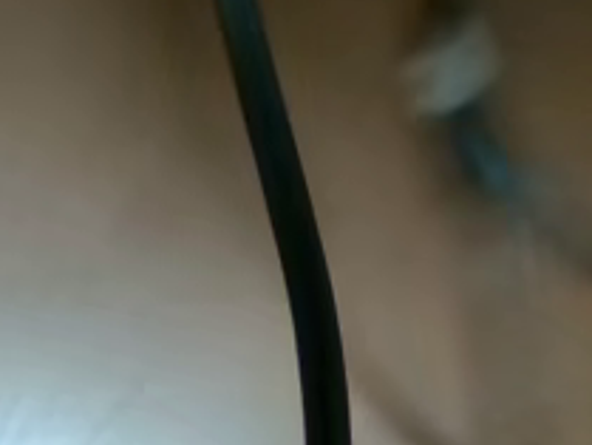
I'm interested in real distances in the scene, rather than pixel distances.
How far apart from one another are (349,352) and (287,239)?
0.026m

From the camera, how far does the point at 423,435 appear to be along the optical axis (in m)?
0.190

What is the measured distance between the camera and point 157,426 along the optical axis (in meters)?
0.181

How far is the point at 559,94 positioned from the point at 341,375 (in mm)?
73

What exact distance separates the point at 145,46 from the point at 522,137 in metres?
0.078

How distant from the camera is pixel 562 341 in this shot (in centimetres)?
19.4

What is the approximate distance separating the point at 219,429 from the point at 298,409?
0.054 feet

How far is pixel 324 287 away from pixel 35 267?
5.6 cm

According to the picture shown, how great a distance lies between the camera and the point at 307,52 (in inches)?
7.11

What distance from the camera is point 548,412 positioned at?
0.194 metres

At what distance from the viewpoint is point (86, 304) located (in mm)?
177

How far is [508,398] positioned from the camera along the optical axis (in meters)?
0.193

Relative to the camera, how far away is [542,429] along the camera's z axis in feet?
0.638

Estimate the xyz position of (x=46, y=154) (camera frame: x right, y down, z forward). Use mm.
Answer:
(-47, -13, 174)

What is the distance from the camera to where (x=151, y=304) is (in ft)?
0.589

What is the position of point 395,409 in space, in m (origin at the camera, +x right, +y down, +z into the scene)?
(0.021, 0.039, 0.189)

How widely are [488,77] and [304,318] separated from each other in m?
0.061

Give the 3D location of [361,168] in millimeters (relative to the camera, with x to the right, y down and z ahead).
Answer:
(13, -10, 184)
